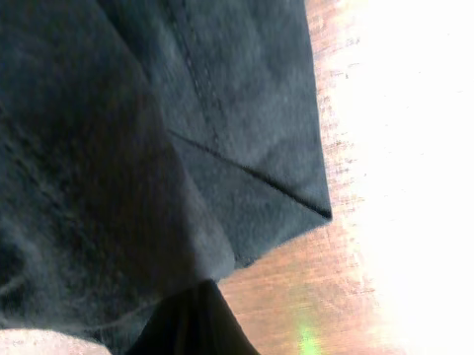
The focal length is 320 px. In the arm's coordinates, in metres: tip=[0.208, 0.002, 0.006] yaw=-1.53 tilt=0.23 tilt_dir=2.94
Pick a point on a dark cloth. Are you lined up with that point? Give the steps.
Dark cloth: at (101, 162)
Spot straight below the gripper: (193, 259)
Gap right in the image ≈ -0.028 m
Gap up in the image ≈ 0.033 m
Image right, in the arm's axes = (cos(yaw), sin(yaw)) = (cos(-1.53), sin(-1.53)) = (0.041, -0.999)
Image up, in the arm's axes = (-sin(yaw), cos(yaw)) = (0.999, 0.041)
Move = gap right × image right + gap up × image up = -0.028 × (0.041, -0.999) + 0.033 × (0.999, 0.041) = (0.032, 0.029) m
New position = tip + move = (0.208, 0.002) + (0.032, 0.029) = (0.240, 0.031) m
Distance to move = √(0.032² + 0.029²) = 0.043 m
Lined up (within 0.02 m)? 0.043 ≥ 0.02, so no
